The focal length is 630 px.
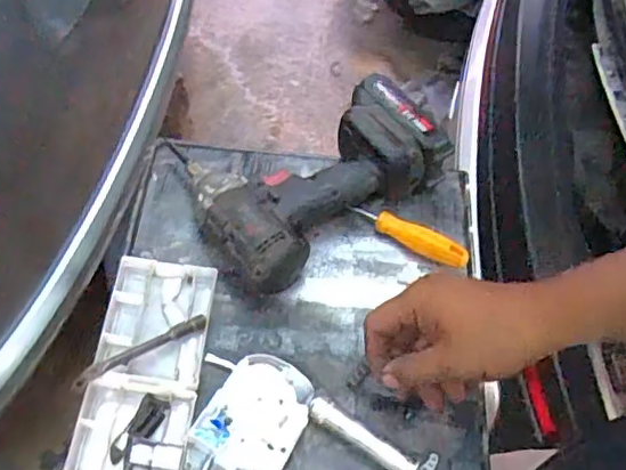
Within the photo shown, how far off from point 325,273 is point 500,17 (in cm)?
142.5

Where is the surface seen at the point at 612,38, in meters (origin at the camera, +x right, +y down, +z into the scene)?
(0.499, -0.328, 1.075)

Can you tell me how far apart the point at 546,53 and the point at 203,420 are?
1.129 m

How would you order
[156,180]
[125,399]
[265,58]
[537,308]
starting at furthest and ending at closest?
[265,58] → [156,180] → [125,399] → [537,308]

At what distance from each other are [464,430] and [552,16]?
1.033 m

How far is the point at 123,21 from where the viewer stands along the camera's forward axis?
1332 millimetres

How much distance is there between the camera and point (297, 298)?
0.569 m

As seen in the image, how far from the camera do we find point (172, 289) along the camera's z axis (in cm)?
55.9

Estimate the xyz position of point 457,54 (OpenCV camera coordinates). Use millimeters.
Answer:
(427, -534, 1890)

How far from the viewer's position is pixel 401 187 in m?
0.619

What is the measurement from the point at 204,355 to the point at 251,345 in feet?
0.133

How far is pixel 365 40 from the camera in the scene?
1.866m

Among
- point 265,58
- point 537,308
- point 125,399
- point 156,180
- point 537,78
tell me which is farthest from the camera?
point 265,58

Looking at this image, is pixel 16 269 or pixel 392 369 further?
pixel 16 269

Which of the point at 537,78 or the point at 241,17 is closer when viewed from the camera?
the point at 537,78

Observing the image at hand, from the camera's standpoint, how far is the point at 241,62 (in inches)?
70.33

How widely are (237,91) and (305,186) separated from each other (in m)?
1.232

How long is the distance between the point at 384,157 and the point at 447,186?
8.8 centimetres

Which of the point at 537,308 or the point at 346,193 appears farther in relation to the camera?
the point at 346,193

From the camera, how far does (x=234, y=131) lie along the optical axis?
1.703m

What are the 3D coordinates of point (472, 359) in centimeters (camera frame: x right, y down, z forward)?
(10.8, 8.5, 43.5)

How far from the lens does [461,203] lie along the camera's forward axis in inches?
25.23

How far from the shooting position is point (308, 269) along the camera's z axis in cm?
58.4
